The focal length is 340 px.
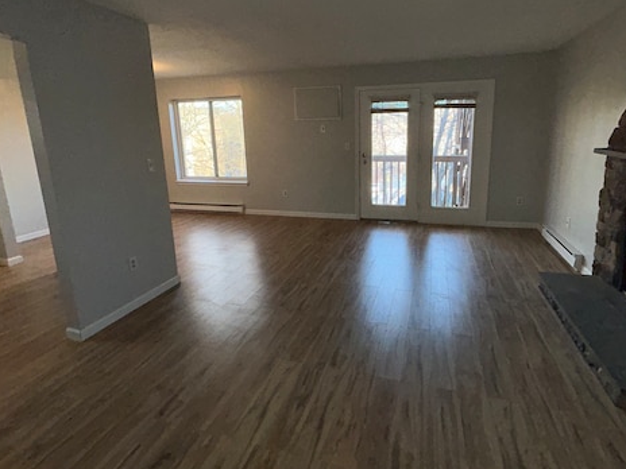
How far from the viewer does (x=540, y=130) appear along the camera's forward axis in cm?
432

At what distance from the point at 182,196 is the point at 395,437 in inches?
233

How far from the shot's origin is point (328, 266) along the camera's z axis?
378 cm

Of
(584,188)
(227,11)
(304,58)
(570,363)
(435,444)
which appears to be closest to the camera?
(435,444)

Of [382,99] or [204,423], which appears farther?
[382,99]

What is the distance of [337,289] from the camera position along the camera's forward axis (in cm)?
324

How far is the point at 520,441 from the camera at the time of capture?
1649 mm

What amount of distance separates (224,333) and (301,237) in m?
2.30

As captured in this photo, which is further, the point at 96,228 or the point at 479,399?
the point at 96,228

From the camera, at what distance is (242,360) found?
2354 millimetres

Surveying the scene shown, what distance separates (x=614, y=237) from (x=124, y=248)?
3.92 m

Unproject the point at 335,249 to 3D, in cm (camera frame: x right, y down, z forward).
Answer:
(29, 17, 426)

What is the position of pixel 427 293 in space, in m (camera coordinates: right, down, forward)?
(1.03, 0.51, 3.07)

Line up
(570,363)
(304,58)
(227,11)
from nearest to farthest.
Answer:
(570,363), (227,11), (304,58)

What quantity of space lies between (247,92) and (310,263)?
10.9ft

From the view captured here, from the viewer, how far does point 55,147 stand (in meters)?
2.30

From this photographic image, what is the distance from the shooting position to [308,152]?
5504mm

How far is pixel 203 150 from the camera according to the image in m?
6.27

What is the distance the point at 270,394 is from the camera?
2.05m

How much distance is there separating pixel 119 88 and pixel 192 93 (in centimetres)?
353

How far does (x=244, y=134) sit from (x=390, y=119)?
8.13 feet

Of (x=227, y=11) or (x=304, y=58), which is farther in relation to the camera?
(x=304, y=58)

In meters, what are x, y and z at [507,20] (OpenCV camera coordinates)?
(1.74, -1.91, 2.76)
